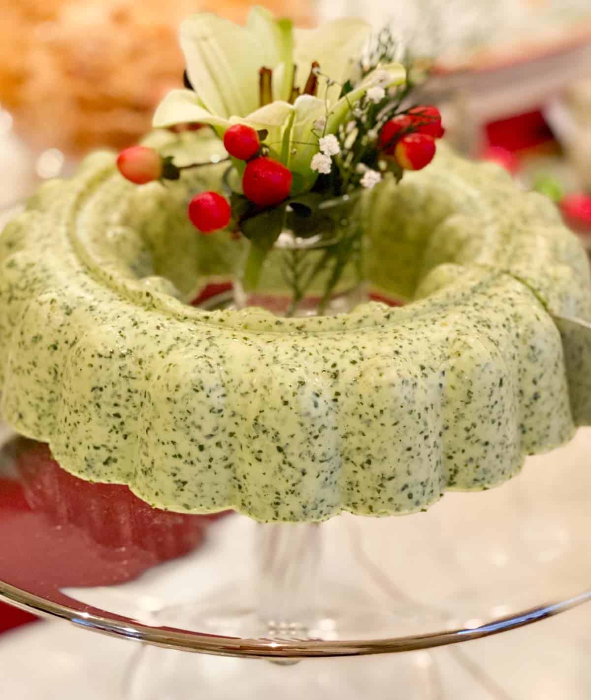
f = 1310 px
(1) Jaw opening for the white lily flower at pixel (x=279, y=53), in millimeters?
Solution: 85 mm.
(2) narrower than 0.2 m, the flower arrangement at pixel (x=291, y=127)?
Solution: Yes.
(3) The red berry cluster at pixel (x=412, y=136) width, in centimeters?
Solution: 2.4 cm.
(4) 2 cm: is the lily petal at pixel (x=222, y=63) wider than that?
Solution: Yes.
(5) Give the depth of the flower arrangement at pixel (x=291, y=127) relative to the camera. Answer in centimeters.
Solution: 46.5 cm.
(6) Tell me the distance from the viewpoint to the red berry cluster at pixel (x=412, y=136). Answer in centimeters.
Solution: 47.1 cm.
